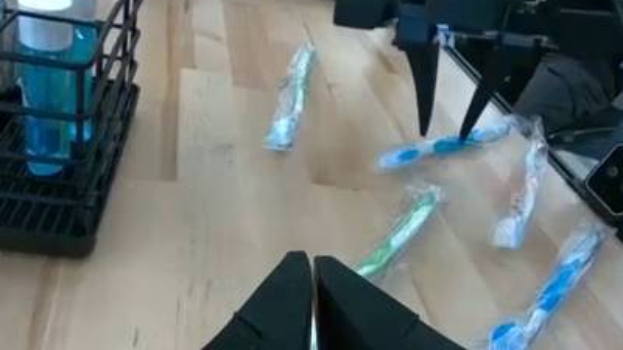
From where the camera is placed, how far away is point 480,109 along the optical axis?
0.38 m

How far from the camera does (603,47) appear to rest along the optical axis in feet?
1.13

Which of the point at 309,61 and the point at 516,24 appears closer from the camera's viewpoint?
the point at 516,24

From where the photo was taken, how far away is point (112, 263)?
0.721 feet

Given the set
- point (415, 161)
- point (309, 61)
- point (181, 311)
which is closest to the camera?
point (181, 311)

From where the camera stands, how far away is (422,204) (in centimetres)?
32.3

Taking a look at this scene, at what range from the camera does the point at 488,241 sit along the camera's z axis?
1.017 ft

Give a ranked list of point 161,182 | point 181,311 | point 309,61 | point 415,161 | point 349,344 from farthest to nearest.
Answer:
point 309,61, point 415,161, point 161,182, point 181,311, point 349,344

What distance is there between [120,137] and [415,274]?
0.18 metres

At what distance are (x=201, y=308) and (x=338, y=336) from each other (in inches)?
5.65

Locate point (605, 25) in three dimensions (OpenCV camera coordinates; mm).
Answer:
(185, -94, 337)

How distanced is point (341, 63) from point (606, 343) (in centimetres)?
32.5

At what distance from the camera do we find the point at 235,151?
0.32 m

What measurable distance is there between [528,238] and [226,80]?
0.25 m

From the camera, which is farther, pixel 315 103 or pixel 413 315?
pixel 315 103

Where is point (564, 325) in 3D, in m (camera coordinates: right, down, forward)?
(0.128, 0.077, 0.266)

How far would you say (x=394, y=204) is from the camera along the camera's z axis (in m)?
0.32

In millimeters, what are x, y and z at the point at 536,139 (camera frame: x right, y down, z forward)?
(187, -30, 441)

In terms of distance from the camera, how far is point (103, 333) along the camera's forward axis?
0.19 m

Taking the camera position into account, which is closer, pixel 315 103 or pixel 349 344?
pixel 349 344

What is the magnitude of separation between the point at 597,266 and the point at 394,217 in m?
0.13

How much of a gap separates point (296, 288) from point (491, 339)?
18.7 centimetres

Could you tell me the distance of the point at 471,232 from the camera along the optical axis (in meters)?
0.31
